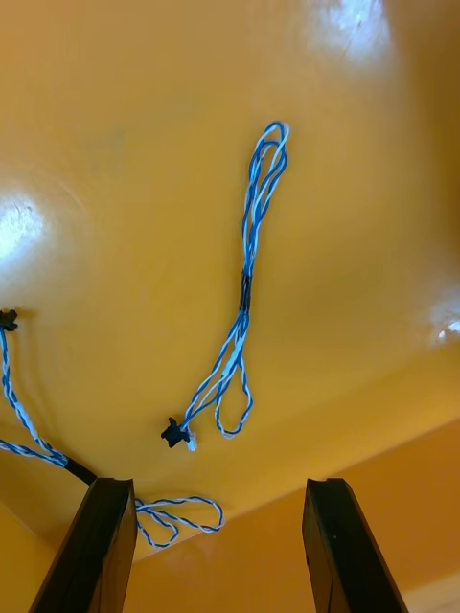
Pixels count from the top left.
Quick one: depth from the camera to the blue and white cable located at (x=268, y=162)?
15.3 cm
